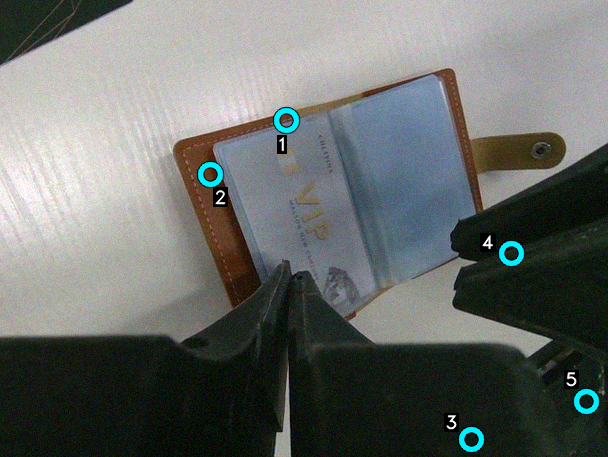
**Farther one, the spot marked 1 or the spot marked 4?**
the spot marked 1

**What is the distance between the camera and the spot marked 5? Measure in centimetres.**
roughly 29.4 centimeters

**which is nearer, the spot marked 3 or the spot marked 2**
the spot marked 3

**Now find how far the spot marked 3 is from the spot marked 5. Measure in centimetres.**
roughly 36.0 centimeters

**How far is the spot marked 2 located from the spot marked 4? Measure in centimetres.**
roughly 11.2 centimeters

